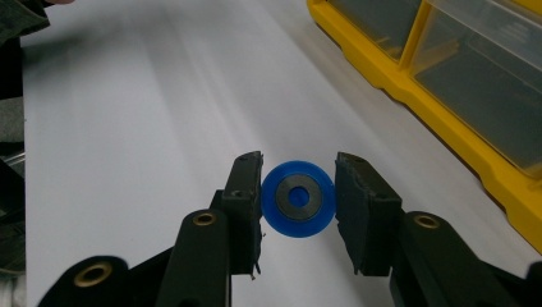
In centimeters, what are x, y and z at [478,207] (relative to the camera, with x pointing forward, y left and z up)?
(18.9, -14.3, -3.7)

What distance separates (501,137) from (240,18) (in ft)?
0.927

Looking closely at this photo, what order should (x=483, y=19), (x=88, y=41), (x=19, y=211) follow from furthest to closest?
(x=19, y=211) > (x=88, y=41) > (x=483, y=19)

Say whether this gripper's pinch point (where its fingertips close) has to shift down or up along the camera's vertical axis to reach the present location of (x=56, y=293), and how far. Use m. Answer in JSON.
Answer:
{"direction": "down", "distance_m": 0.019}

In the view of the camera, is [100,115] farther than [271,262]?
Yes

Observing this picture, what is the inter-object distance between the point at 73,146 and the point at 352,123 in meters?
0.255

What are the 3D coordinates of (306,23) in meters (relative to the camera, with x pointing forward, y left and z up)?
(0.311, -0.040, 0.146)

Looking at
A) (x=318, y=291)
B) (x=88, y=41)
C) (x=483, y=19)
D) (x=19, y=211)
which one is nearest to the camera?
(x=483, y=19)

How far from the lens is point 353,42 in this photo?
0.253 meters

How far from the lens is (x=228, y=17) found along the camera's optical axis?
0.334 metres

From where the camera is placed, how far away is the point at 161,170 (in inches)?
9.17

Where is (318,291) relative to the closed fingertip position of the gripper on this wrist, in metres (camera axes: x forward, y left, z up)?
(0.062, -0.022, -0.080)

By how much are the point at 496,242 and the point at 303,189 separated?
16.8cm

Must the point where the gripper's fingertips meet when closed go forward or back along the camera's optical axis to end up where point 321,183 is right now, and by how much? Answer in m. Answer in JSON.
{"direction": "back", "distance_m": 0.025}

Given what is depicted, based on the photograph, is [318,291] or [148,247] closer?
[318,291]

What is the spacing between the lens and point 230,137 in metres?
0.243

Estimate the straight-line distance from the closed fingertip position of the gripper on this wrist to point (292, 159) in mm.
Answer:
113

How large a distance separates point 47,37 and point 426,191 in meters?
0.459

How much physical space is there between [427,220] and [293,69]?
23.2 centimetres

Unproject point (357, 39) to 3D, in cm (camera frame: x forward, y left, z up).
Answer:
(25.4, -7.9, 10.5)

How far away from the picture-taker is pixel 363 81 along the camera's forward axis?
259 millimetres

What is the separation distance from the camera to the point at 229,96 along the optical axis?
0.268 m

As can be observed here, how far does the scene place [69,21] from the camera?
1.209ft

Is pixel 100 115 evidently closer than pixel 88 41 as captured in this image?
Yes

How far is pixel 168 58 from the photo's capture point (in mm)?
307

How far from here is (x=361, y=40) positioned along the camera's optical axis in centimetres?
25.2

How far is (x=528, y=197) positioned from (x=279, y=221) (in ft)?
0.571
